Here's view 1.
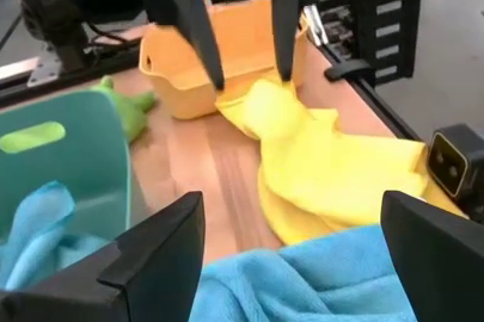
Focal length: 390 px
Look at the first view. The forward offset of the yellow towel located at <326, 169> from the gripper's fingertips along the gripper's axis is 209 mm.
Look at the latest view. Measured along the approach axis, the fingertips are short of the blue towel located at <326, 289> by 113 mm.
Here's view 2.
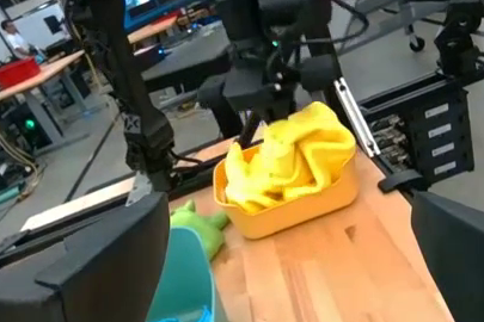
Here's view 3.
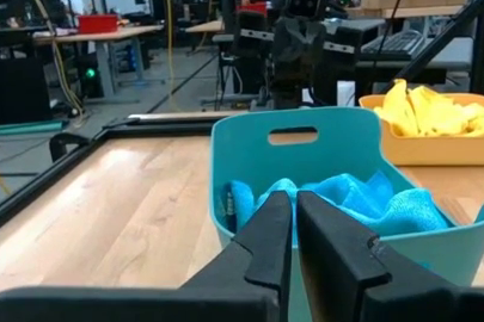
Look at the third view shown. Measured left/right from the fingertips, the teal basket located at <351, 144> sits 101 mm to the right.
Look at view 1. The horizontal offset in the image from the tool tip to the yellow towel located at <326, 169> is 48 mm to the right.
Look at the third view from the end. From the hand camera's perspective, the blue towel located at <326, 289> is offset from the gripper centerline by 120 mm down.
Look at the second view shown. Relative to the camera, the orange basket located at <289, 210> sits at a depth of 533 mm.
